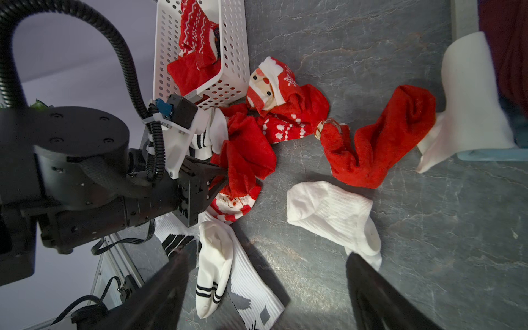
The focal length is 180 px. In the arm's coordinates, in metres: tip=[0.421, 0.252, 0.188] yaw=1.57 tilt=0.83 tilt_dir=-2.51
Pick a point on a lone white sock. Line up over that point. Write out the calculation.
Lone white sock: pixel (329, 211)
Where the gripper would land: (335, 226)
Offset right in the picture ≈ -0.007 m
Offset up in the picture ≈ 0.015 m
Picture right, in the arm's axes = (cos(yaw), sin(yaw)) = (cos(1.57), sin(1.57)) = (0.001, 1.000)
Picture up, in the arm's axes = (-sin(yaw), cos(yaw)) = (-1.000, 0.001)
Move = offset right × picture right + offset up × picture up = -0.007 × (0.001, 1.000) + 0.015 × (-1.000, 0.001) = (-0.015, -0.007) m
Target = tip + move = (0.421, 0.252) + (-0.015, -0.007) = (0.406, 0.245) m
Distance to move = √((-0.015)² + (-0.007)²) = 0.017 m
Already lined up (within 0.02 m)? 0.017 < 0.02, so yes
